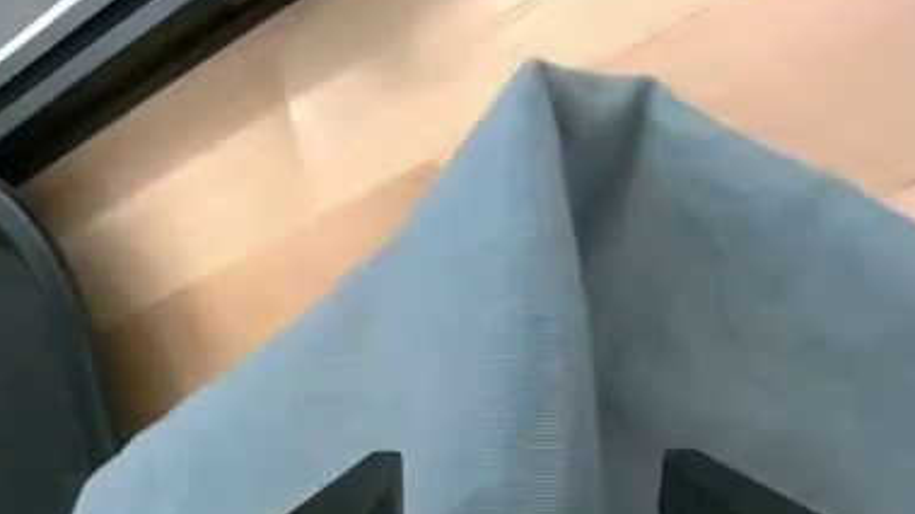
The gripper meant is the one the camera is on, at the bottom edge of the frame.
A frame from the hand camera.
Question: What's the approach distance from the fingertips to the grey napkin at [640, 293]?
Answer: 4.5 cm

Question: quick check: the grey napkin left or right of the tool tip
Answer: Right

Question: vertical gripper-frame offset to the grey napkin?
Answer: Up 1.5 cm

